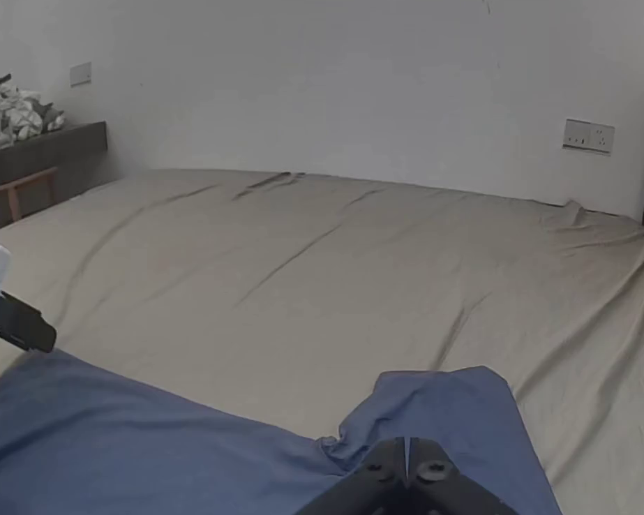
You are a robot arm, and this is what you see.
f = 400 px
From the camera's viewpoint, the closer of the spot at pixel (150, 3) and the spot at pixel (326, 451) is the spot at pixel (326, 451).
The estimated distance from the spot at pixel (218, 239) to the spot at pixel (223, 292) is 10 in.
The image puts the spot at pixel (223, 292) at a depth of 26 in.
